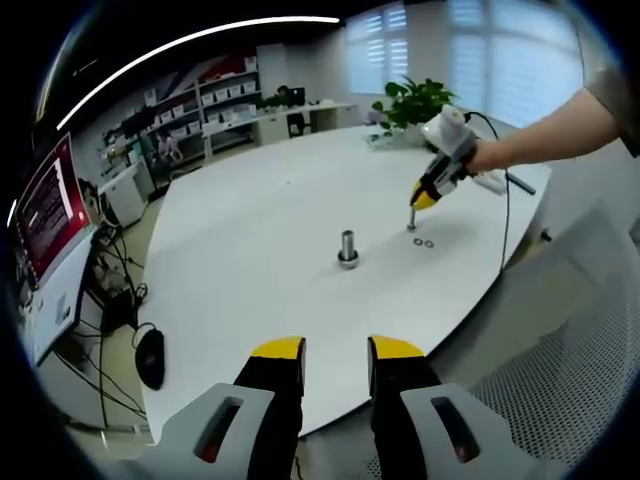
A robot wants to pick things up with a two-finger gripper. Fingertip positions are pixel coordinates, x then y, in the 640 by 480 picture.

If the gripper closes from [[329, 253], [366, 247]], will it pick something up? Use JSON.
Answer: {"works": true}

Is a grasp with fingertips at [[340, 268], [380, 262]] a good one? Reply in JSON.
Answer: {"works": false, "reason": "misses"}

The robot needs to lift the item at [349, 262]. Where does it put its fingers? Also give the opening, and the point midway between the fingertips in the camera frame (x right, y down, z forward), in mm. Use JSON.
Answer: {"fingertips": [[330, 248], [365, 249]], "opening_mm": 59, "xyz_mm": [23, 8, 353]}

